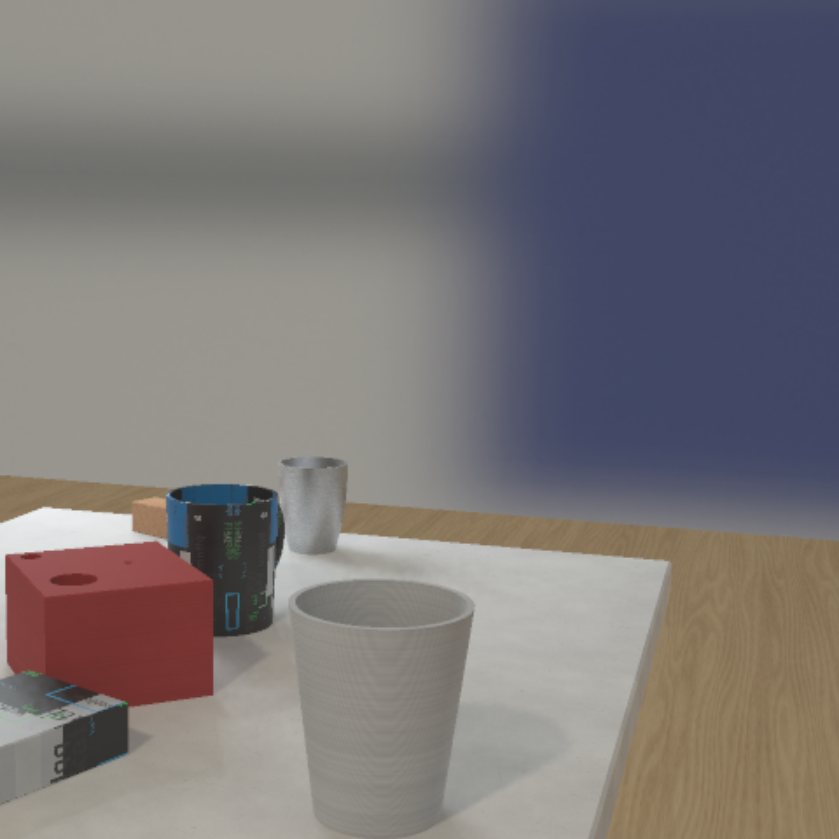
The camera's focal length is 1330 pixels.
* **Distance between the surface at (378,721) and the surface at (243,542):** 0.297 meters
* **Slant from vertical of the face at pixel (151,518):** 0 degrees
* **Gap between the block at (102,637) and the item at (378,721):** 0.130 meters
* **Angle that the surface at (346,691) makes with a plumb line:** 7 degrees
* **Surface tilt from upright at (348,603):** 8 degrees
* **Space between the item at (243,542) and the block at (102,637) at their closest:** 0.026 meters
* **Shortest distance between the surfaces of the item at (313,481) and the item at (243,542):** 0.113 meters
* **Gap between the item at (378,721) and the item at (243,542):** 0.222 meters
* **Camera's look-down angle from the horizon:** 8 degrees
